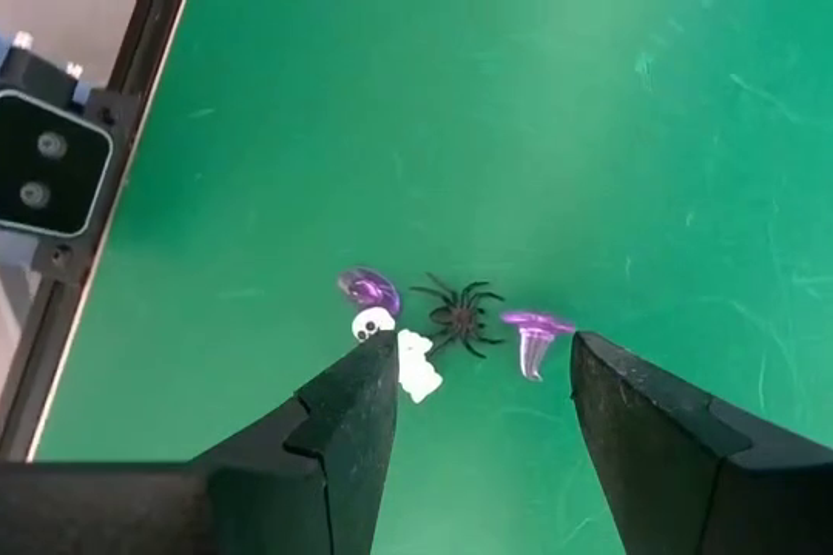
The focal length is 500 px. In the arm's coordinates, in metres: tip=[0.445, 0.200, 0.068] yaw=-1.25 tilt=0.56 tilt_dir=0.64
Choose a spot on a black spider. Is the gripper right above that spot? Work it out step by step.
Black spider: at (457, 315)
Where the gripper would land: (516, 360)
Gap right in the image: about -0.019 m
Gap up in the image: about 0.015 m
Image right, in the arm's axes = (cos(yaw), sin(yaw)) = (cos(-1.25), sin(-1.25)) = (0.315, -0.949)
Image up, in the arm's axes = (-sin(yaw), cos(yaw)) = (0.949, 0.315)
Move = gap right * image right + gap up * image up = -0.019 * (0.315, -0.949) + 0.015 * (0.949, 0.315) = (0.008, 0.023) m
Target = tip + move = (0.445, 0.200) + (0.008, 0.023) = (0.453, 0.223) m
Length of the move = sqrt(0.008^2 + 0.023^2) = 0.024 m
Lined up (within 0.02 m)? 0.024 >= 0.02, so no
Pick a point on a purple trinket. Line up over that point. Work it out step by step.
Purple trinket: at (367, 287)
Where the gripper would land: (516, 360)
Gap right in the image: about -0.051 m
Gap up in the image: about 0.025 m
Image right, in the arm's axes = (cos(yaw), sin(yaw)) = (cos(-1.25), sin(-1.25)) = (0.315, -0.949)
Image up, in the arm's axes = (-sin(yaw), cos(yaw)) = (0.949, 0.315)
Move = gap right * image right + gap up * image up = -0.051 * (0.315, -0.949) + 0.025 * (0.949, 0.315) = (0.008, 0.056) m
Target = tip + move = (0.445, 0.200) + (0.008, 0.056) = (0.453, 0.256) m
Length of the move = sqrt(0.008^2 + 0.056^2) = 0.057 m
Lined up before moving (within 0.02 m)? 0.057 >= 0.02, so no
